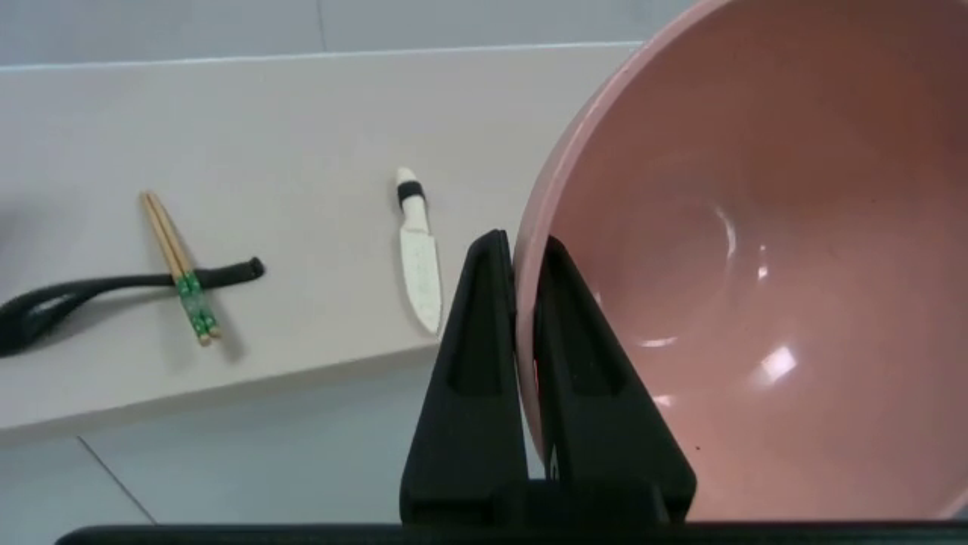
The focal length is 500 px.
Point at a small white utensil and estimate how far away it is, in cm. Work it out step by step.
Location: (419, 273)
Edges: (399, 253), (435, 249)
Size in the image = √((435 - 399)² + (253 - 249)²) = 36 px
True size ≈ 3.0 cm
Distance = focal length · true size / size in the image = 500 · 3.0 / 36 = 41.7 cm
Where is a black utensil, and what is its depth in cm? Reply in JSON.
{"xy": [91, 291], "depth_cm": 32.5}
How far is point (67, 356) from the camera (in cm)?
31.2
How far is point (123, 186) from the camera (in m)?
0.46
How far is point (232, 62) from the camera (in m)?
0.71
